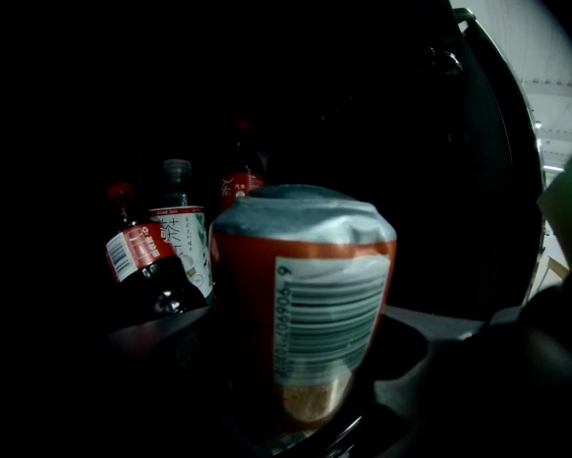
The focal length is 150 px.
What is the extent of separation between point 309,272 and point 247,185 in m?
0.136

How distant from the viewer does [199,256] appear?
152mm

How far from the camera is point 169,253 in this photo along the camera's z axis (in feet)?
0.353

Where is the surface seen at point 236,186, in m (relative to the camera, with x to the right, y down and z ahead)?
(-0.056, -0.048, 0.161)

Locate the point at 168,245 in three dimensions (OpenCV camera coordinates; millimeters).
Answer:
(-103, 13, 111)

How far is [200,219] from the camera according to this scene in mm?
159

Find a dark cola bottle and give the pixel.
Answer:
[139, 263]

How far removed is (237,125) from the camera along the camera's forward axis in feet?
0.562

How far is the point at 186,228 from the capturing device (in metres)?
0.141

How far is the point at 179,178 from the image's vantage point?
0.482ft

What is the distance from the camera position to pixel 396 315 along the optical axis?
0.071 m

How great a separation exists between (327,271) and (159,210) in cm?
16.7

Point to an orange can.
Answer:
(304, 289)

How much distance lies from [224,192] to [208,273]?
99 millimetres

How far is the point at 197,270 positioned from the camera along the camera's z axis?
0.148 meters

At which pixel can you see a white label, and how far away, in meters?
(183,242), 0.138 meters
